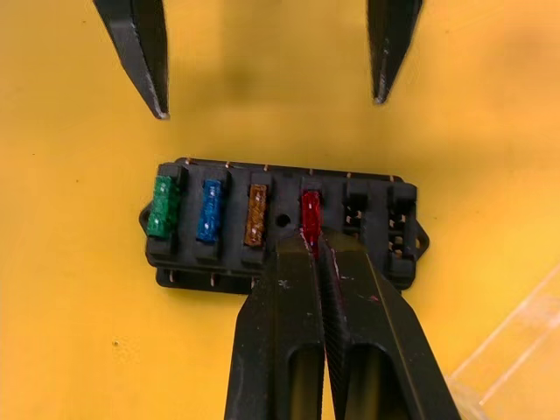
Query: The green fuse located at (164, 206) or the spot at pixel (241, 113): which one is nearer the camera?
(A) the spot at pixel (241, 113)
(B) the green fuse located at (164, 206)
Result: (B) the green fuse located at (164, 206)
Query: The spot at pixel (349, 304) and the red fuse located at (311, 211): how much farther off is the second one?
(A) 4.8 cm
(B) 9.5 cm
(C) 18.5 cm
Result: (A) 4.8 cm
Query: Estimate the distance that separates the red fuse located at (311, 211) and the spot at pixel (241, 113).
(A) 6.3 cm
(B) 24.4 cm
(C) 47.9 cm
(D) 12.5 cm
Result: (A) 6.3 cm
Query: Which sits closer to the camera, the spot at pixel (253, 86) or the orange fuse located at (255, 213), in this frame?
(A) the orange fuse located at (255, 213)
(B) the spot at pixel (253, 86)
Result: (A) the orange fuse located at (255, 213)
